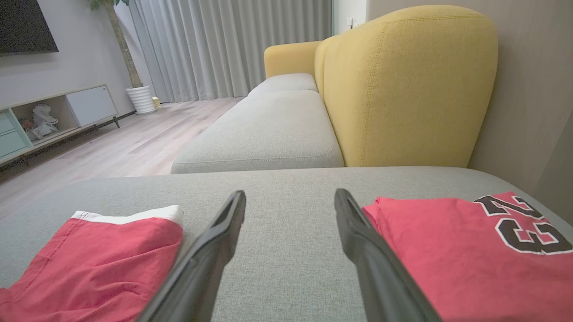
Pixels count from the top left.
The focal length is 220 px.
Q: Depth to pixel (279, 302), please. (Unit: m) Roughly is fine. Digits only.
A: 0.23
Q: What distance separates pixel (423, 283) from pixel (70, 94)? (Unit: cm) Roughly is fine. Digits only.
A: 299
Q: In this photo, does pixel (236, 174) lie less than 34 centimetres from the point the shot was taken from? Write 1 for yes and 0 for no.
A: 0
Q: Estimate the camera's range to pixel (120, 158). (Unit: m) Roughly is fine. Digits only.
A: 1.72
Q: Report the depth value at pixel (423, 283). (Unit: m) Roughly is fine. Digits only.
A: 0.20
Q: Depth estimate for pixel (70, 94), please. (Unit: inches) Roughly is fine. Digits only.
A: 79
